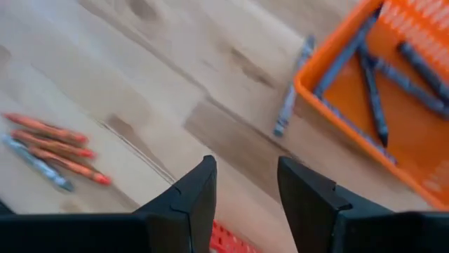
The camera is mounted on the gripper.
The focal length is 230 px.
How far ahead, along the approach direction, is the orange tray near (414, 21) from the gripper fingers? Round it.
Approx. 4 in.
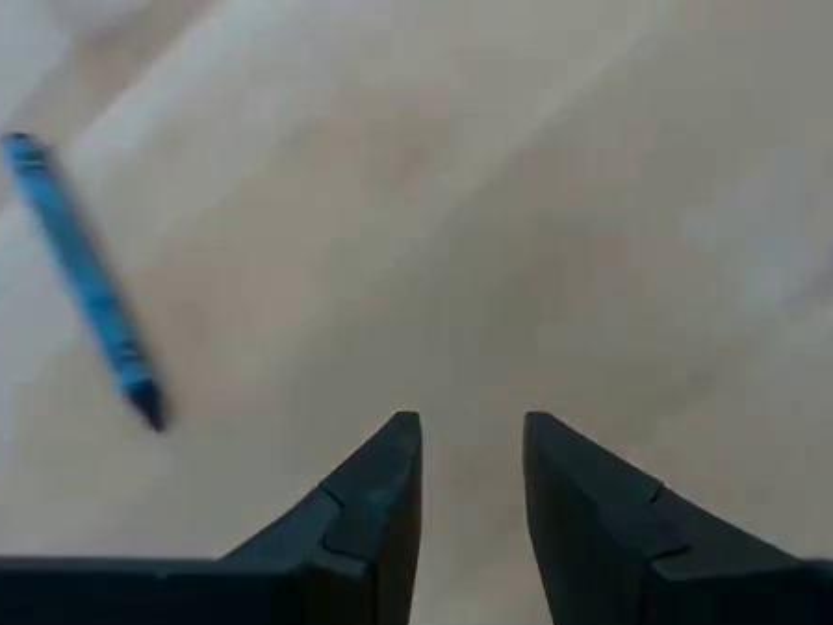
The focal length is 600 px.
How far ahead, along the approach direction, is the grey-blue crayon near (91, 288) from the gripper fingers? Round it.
Approx. 2 in.
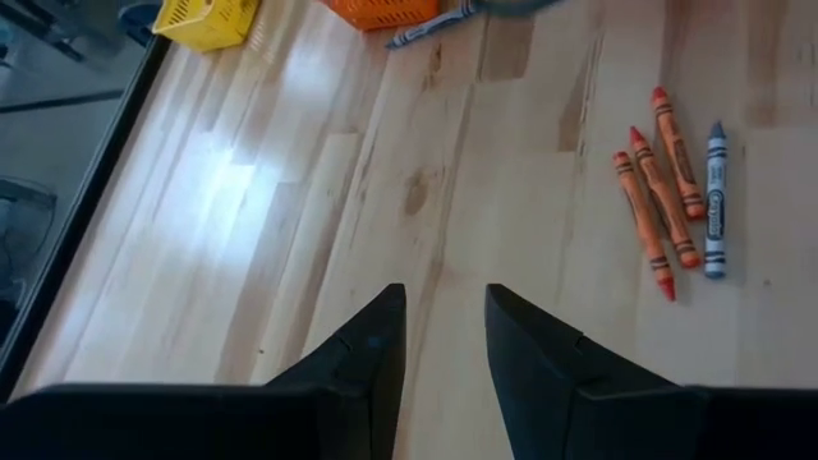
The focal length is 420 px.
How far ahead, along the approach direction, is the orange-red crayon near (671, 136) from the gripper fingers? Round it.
Approx. 6 in.
